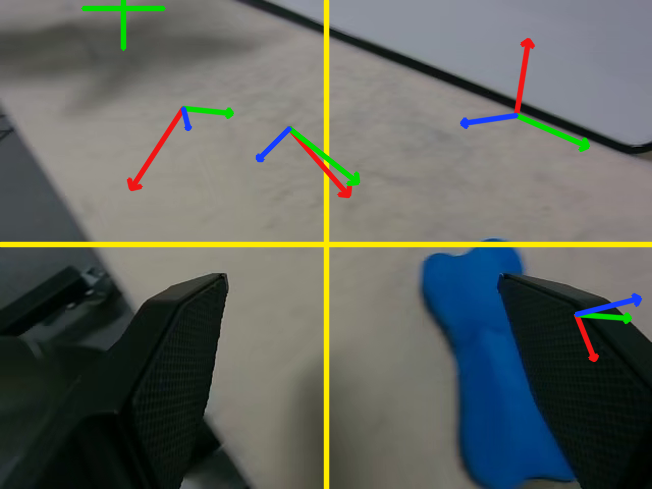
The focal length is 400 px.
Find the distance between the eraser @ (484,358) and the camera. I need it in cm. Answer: 12.6
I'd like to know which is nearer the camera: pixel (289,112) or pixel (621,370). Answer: pixel (621,370)
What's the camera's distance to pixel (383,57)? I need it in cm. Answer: 23.7
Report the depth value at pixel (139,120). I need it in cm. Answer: 21.1
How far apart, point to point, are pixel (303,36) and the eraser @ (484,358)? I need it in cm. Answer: 22.0
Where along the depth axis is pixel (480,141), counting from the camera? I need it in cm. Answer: 19.9
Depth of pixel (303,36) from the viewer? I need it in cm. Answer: 25.3
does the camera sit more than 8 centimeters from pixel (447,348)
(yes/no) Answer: Yes.
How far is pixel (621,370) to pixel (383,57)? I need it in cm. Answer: 21.9
